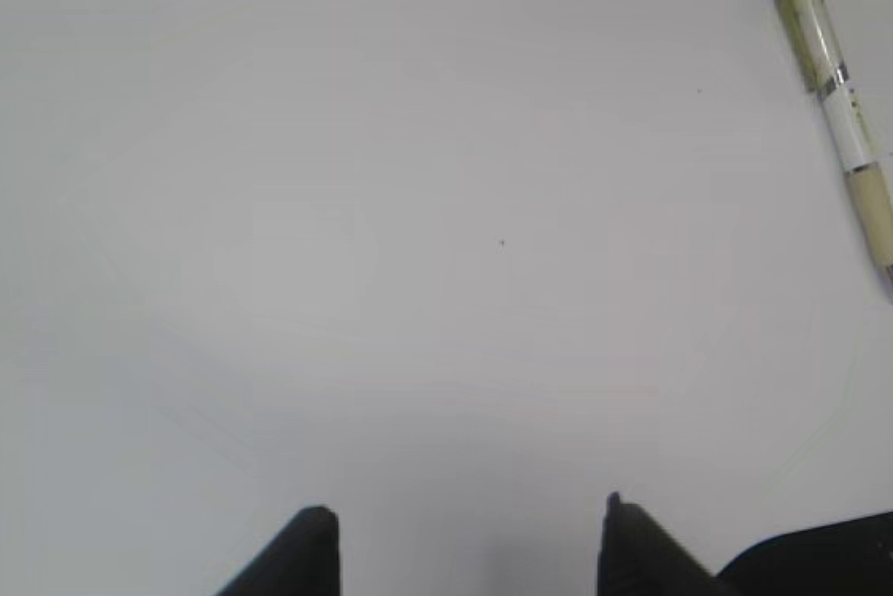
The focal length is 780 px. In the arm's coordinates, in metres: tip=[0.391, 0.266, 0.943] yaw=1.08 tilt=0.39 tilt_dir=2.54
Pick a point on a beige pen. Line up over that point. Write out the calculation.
Beige pen: pixel (814, 40)
Spot straight below the gripper: (442, 449)
Offset right in the picture ~ 0.141 m
Offset up in the picture ~ 0.158 m
Picture right, in the arm's axes = (cos(yaw), sin(yaw)) = (cos(1.08), sin(1.08)) = (0.471, 0.882)
Picture up, in the arm's axes = (-sin(yaw), cos(yaw)) = (-0.882, 0.471)
Move = offset right * picture right + offset up * picture up = 0.141 * (0.471, 0.882) + 0.158 * (-0.882, 0.471) = (-0.073, 0.199) m
Goal = tip + move = (0.391, 0.266) + (-0.073, 0.199) = (0.318, 0.465) m
Length of the move = sqrt((-0.073)**2 + 0.199**2) = 0.212 m
Lined up before moving (within 0.02 m)? 0.212 >= 0.02, so no
